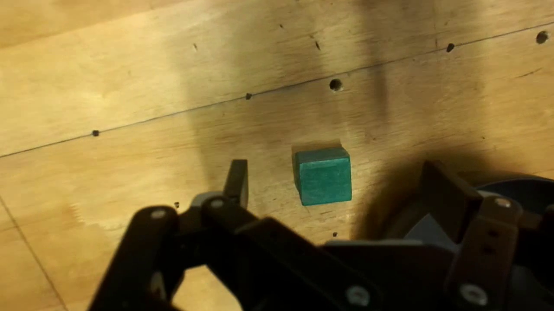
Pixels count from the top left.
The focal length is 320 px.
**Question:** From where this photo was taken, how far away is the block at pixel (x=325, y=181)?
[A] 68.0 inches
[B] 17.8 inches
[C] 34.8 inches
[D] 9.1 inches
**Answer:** D

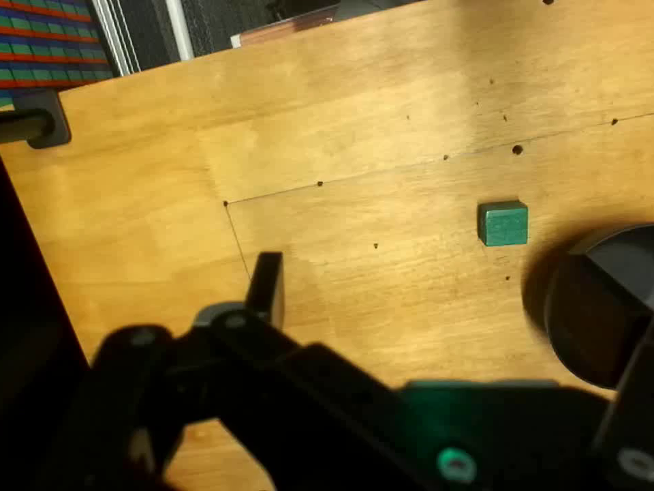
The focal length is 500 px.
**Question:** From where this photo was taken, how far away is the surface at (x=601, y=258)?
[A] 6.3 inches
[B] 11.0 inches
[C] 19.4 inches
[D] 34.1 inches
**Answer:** C

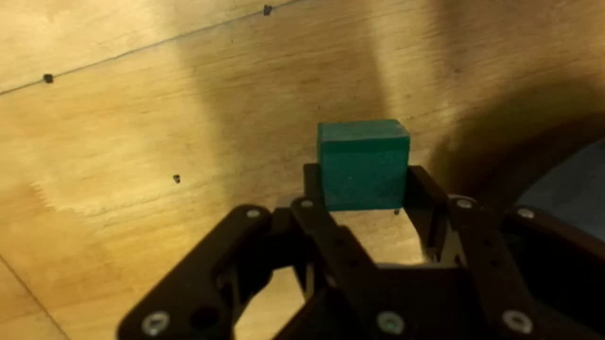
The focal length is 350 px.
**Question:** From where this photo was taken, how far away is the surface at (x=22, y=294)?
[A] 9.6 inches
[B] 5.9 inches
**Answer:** A

